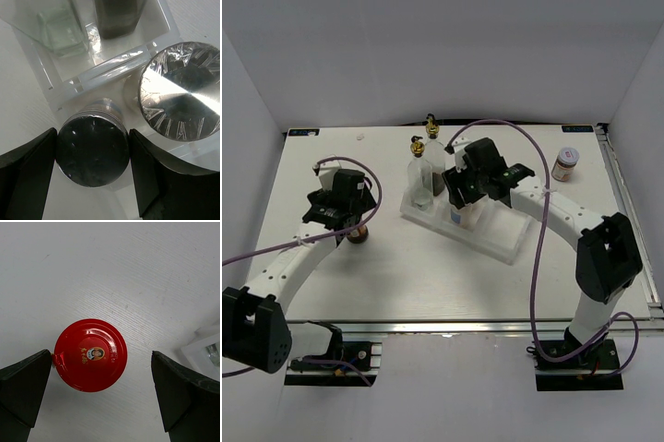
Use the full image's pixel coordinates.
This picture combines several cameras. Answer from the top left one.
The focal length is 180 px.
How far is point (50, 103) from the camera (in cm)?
24.6
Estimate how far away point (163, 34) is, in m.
0.195
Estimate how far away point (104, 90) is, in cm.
27.3
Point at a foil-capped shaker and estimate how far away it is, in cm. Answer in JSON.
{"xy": [188, 89], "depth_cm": 12.0}
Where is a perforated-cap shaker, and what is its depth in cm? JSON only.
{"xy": [92, 153], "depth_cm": 12.8}
